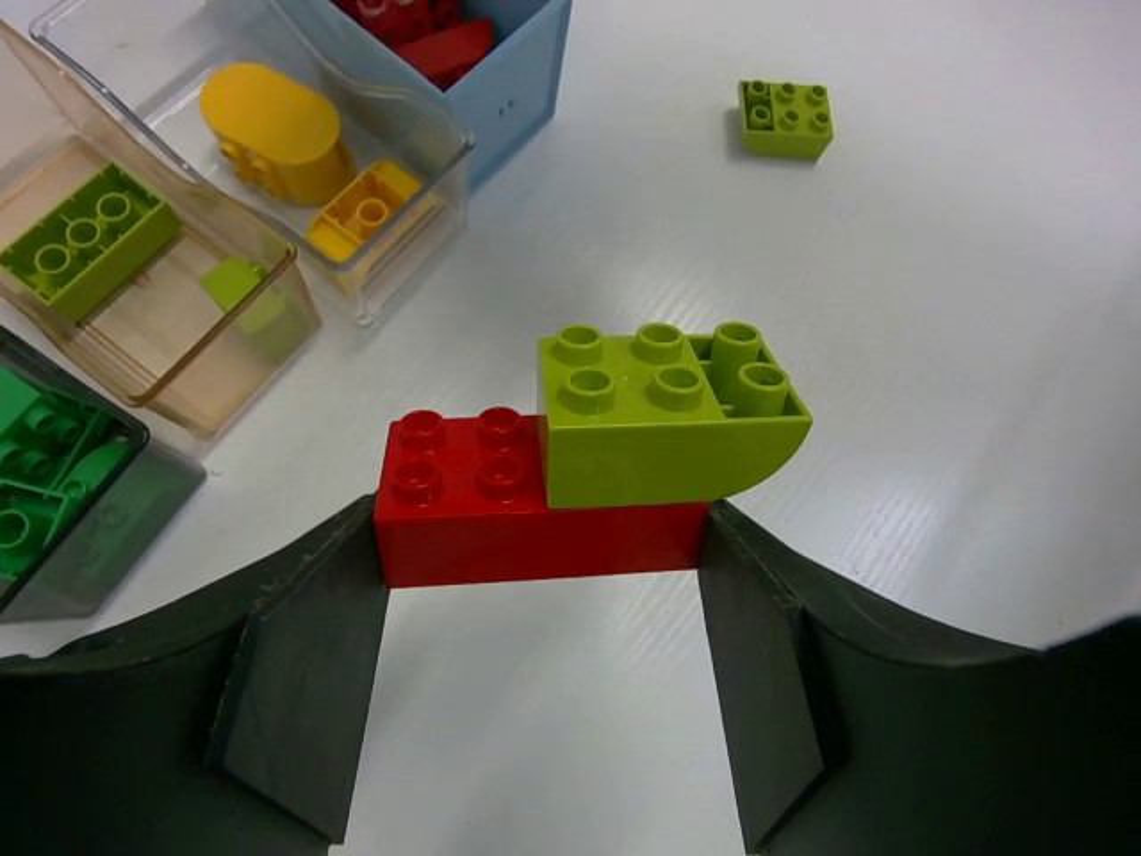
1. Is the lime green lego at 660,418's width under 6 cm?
Yes
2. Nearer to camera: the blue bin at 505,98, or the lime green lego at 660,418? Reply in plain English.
When the blue bin at 505,98 and the lime green lego at 660,418 are compared by distance to the camera, the closer is the lime green lego.
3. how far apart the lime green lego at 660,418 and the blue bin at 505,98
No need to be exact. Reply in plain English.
Straight-line distance, the lime green lego at 660,418 to the blue bin at 505,98: 24 cm.
